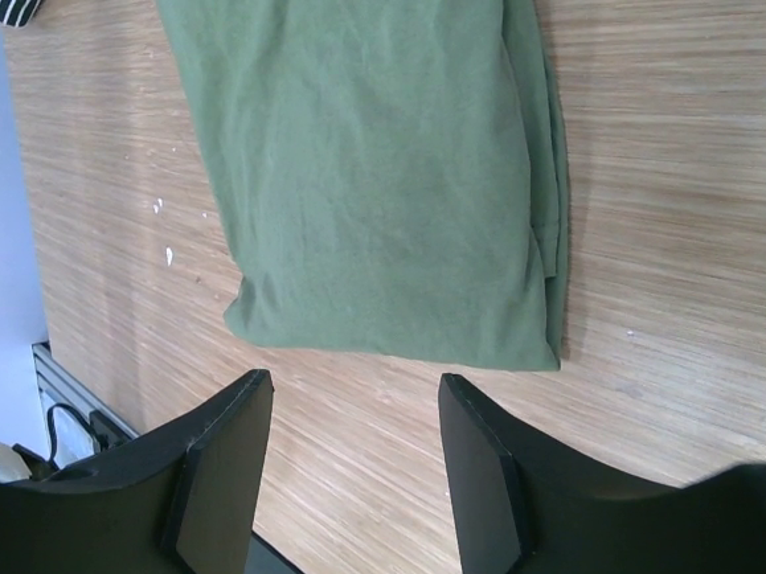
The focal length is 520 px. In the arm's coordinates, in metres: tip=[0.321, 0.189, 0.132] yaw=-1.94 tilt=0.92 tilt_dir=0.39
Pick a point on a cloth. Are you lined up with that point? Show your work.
Cloth: pixel (381, 142)
Where the gripper would land if it went straight down: (507, 318)
Offset right in the picture ~ -0.057 m
Offset up in the picture ~ 0.071 m
Picture right, in the arm's axes = (cos(yaw), sin(yaw)) = (cos(-1.94), sin(-1.94)) = (-0.361, -0.933)
Picture up, in the arm's axes = (-sin(yaw), cos(yaw)) = (0.933, -0.361)
Move = offset right * picture right + offset up * picture up = -0.057 * (-0.361, -0.933) + 0.071 * (0.933, -0.361) = (0.087, 0.028) m
New position = tip + move = (0.321, 0.189) + (0.087, 0.028) = (0.408, 0.217) m
Length of the move = sqrt(0.087**2 + 0.028**2) = 0.091 m
Lined up (within 0.02 m)? 0.091 >= 0.02, so no
